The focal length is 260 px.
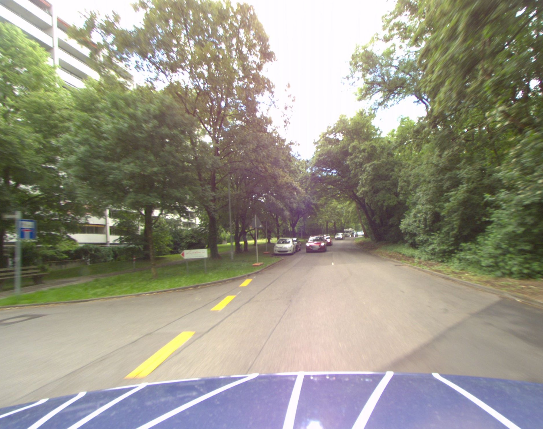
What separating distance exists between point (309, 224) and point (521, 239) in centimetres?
5285

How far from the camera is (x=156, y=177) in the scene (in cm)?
1116

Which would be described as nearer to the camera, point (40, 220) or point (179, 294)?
point (179, 294)

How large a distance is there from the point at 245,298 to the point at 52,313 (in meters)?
5.23

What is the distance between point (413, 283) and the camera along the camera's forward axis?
335 inches

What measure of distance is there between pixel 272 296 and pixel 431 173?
352 inches

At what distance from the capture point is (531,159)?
20.2 feet

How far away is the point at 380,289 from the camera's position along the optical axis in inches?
314

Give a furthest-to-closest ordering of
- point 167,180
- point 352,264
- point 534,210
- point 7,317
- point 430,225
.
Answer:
point 352,264
point 430,225
point 167,180
point 7,317
point 534,210

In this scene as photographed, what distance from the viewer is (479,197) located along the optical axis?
398 inches

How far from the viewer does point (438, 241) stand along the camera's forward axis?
12.4m

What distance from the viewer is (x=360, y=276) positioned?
34.8 ft

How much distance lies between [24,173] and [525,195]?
26131 mm

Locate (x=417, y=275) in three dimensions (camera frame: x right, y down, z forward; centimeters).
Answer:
(610, 255, 1012)

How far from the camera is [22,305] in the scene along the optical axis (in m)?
8.63

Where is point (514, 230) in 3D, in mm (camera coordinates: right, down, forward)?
(7270, 464, 7028)

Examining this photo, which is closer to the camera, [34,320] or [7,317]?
[34,320]

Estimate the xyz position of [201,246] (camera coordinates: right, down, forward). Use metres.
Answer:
(-11.07, 5.40, 43.94)

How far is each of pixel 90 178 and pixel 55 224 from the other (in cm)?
1092

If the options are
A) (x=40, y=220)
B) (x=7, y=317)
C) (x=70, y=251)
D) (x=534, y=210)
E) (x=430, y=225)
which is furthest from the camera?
(x=70, y=251)

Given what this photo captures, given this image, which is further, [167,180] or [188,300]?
[167,180]

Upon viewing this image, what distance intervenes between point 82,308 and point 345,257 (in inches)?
643

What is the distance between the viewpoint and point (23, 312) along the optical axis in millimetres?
8121
